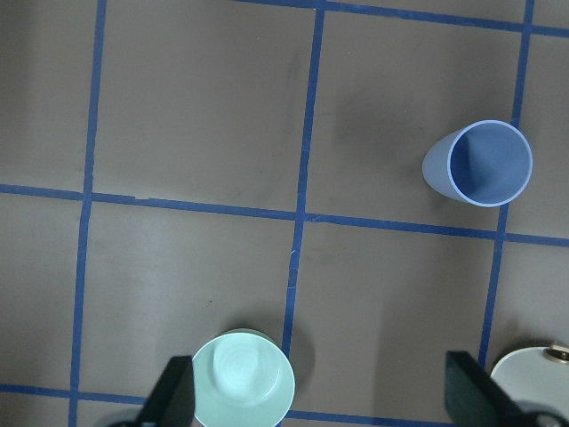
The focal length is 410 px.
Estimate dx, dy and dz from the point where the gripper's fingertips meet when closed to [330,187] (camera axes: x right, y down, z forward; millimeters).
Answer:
(39, -88, 318)

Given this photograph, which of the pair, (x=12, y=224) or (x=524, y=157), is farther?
(x=12, y=224)

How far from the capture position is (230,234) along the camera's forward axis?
1.577ft

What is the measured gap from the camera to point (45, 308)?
1.588 feet

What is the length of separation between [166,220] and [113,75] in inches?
6.82

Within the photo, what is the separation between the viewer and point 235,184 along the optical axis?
476mm

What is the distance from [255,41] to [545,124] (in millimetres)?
347

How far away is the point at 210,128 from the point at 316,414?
36.3 centimetres

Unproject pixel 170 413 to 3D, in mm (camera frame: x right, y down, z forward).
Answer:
(-33, 56, 117)

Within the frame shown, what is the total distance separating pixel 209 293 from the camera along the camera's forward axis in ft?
1.59

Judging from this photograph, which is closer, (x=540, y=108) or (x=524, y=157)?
(x=524, y=157)

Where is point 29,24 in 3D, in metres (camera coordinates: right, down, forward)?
(-0.287, -0.211, 0.458)

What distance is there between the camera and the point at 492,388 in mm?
118

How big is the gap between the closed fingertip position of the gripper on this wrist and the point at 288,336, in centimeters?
34.3

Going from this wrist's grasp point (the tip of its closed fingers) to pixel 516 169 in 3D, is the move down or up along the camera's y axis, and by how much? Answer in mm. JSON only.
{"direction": "up", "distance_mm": 99}

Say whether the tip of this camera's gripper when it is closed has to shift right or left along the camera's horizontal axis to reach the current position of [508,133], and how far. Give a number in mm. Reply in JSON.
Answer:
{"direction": "right", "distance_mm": 194}

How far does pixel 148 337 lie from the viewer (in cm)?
48.9

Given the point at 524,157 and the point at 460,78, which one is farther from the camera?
the point at 460,78

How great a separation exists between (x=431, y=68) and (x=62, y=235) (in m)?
0.46

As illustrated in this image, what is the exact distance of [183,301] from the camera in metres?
0.49

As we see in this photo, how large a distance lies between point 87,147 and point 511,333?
1.785ft

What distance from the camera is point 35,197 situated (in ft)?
1.55

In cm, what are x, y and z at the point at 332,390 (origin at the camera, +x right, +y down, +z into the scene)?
(5.6, 21.2, 49.8)

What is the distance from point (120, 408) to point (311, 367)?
23.5 centimetres

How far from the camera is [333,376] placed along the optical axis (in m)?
0.50
